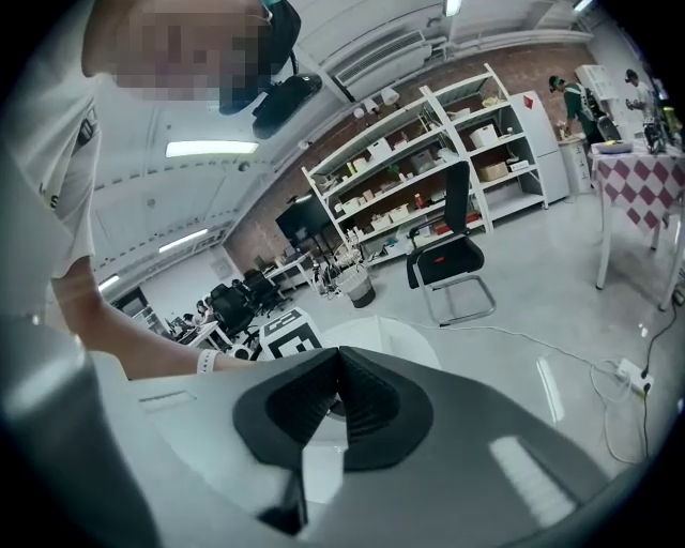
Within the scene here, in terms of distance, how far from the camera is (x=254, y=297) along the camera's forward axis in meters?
3.67

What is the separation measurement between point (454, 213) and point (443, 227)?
50.88 inches

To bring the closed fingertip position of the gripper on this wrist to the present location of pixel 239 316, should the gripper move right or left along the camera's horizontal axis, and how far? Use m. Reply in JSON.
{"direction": "left", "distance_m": 1.716}

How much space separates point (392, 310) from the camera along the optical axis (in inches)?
61.89

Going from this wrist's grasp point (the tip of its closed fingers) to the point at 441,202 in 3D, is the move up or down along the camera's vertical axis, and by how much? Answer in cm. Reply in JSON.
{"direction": "up", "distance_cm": 90.1}

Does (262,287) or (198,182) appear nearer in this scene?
(198,182)

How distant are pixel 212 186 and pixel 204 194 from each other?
23.3cm

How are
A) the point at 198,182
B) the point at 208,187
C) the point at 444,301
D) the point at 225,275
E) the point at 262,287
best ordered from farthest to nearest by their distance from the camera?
the point at 225,275 → the point at 262,287 → the point at 208,187 → the point at 198,182 → the point at 444,301

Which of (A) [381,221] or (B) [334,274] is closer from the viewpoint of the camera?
(A) [381,221]

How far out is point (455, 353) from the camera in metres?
0.82

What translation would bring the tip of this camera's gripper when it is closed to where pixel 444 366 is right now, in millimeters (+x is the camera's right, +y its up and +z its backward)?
(658, -554, -688)

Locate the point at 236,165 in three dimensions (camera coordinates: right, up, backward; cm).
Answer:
(-185.7, 185.7, -232.1)

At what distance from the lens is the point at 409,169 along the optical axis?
2.19m

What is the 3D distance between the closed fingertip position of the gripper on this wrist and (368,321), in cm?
29.8

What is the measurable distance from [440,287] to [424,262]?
0.57 meters

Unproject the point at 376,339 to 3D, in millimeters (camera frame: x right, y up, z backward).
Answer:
(77, -149, -312)

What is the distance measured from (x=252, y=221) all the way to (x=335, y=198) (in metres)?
2.60

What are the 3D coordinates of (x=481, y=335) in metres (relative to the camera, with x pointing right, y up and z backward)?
(0.923, -0.439, -0.798)

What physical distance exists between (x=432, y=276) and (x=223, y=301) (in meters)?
3.12

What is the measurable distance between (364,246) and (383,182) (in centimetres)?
119.7

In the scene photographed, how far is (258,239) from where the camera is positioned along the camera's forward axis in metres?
4.20

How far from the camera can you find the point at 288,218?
9.988ft

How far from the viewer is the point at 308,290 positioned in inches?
144.65

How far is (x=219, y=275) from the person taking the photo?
4.73 meters

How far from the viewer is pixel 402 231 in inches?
85.94

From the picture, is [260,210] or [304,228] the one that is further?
[260,210]

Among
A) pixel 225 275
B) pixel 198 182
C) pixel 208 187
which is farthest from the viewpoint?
pixel 225 275
